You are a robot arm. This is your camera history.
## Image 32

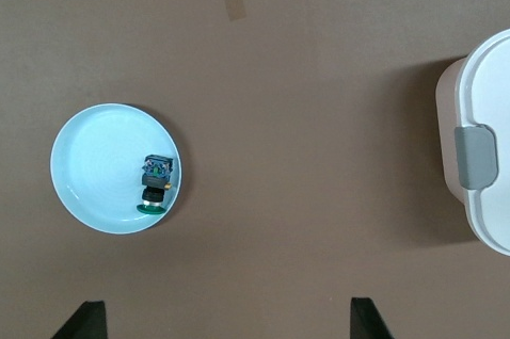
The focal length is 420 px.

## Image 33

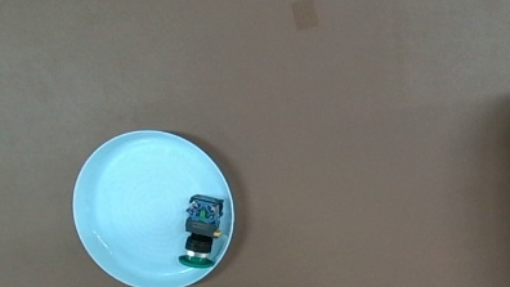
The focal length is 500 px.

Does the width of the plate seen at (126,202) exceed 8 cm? yep
